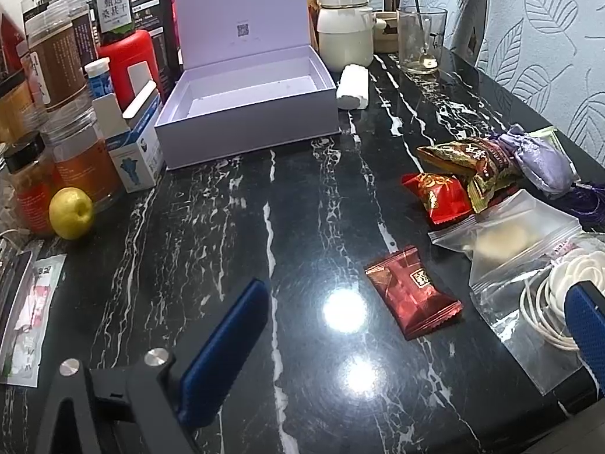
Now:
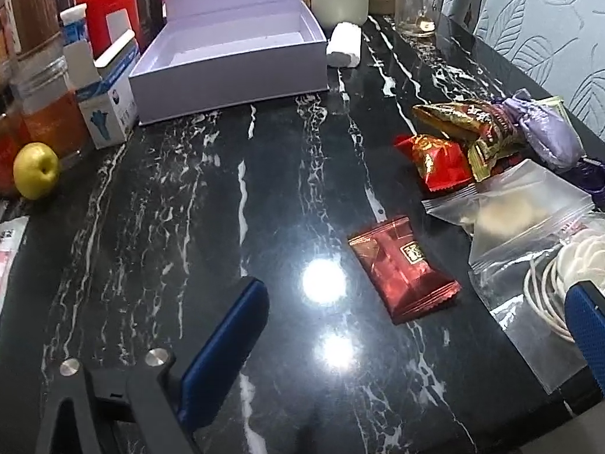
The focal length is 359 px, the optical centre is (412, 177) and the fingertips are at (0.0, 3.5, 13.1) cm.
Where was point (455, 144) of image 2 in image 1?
[456, 180]
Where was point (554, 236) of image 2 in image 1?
[546, 257]
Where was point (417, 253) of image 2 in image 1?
[424, 278]
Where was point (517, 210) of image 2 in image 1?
[511, 236]
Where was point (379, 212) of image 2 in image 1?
[391, 244]
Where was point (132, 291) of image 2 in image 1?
[173, 320]
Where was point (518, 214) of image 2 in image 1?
[512, 239]
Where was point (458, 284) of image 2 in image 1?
[461, 304]
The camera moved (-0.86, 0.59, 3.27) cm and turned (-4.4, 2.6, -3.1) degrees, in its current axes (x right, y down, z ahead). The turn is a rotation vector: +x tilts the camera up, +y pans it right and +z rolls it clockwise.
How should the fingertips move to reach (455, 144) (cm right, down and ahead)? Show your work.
In image 1: (456, 180)
Lens distortion: small
Without the rotation = (456, 180) rotated by (4.4, -2.6, 3.1) degrees = (440, 154)
Disparity in x = 440 - 455 = -15 px
Pixels from centre = 440 - 412 = 28 px
Depth = (focal length · move right - pixels from centre · move ahead) / disparity = (359 · (-0.86) - 28 · 3.27) / (-15) = (-308.74 - 91.56) / (-15) = -400.3 / (-15) = 26.7 cm
Right of the camera = (x - centre x) · depth / focal length = (455 - 412) · 26.7 / 359 = 3.2 cm
Down from the camera = (y - centre y) · depth / focal length = (144 - 177) · 26.7 / 359 = -2.5 cm
Offset = (right, down, depth) - fingertips = (3.2, -2.5, 26.7) - (0.0, 3.5, 13.1) = (3.2, -6.0, 13.6) cm
Would the fingertips close on that exact spot? no
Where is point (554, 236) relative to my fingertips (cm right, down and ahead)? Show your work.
In image 1: (546, 257)
Lens distortion: small
Without the rotation = (546, 257) rotated by (4.4, -2.6, 3.1) degrees = (522, 234)
Disparity in x = 522 - 554 = -32 px
Pixels from centre = 522 - 412 = 110 px
Depth = (focal length · move right - pixels from centre · move ahead) / disparity = (359 · (-0.86) - 110 · 3.27) / (-32) = (-308.74 - 359.7) / (-32) = -668.44 / (-32) = 20.9 cm
Right of the camera ≈ 8.8 cm
Down from the camera ≈ 3.7 cm
Offset = (right, down, depth) - fingertips = (8.8, 3.7, 20.9) - (0.0, 3.5, 13.1) = (8.8, 0.2, 7.8) cm
Would the fingertips close on that exact spot? no
